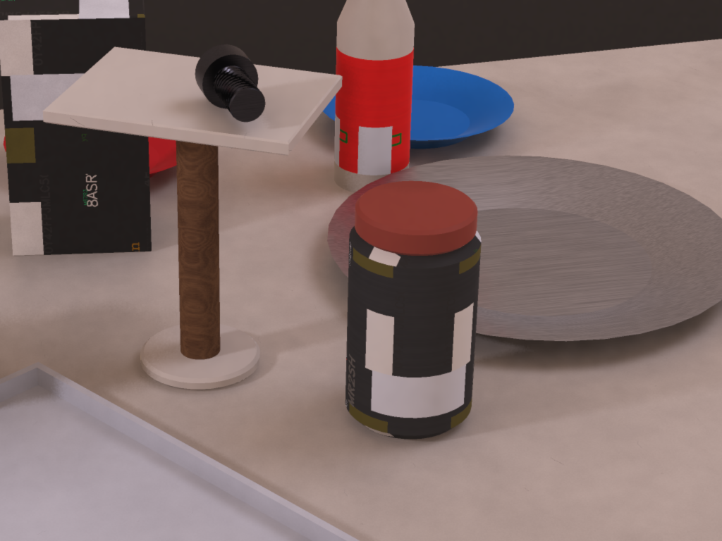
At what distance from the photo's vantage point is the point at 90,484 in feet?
3.357

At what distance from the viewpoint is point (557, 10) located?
12.213 feet

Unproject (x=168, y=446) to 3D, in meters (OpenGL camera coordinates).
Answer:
(-0.103, -0.094, -1.042)

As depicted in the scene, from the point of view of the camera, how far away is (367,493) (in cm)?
102.7

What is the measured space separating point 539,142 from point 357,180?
0.166m

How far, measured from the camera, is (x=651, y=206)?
4.340 ft

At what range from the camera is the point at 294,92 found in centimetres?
107.0

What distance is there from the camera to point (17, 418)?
1080 millimetres

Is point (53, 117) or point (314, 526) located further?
point (53, 117)

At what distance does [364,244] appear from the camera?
1.035m

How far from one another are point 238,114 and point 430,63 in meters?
2.471

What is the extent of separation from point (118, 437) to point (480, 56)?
2.502 meters

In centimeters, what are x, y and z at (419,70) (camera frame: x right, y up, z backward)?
(4.6, 15.7, -152.2)

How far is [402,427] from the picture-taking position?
1065 millimetres

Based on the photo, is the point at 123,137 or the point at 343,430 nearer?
the point at 343,430

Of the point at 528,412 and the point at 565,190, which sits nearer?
the point at 528,412

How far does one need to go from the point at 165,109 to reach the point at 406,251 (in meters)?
0.152
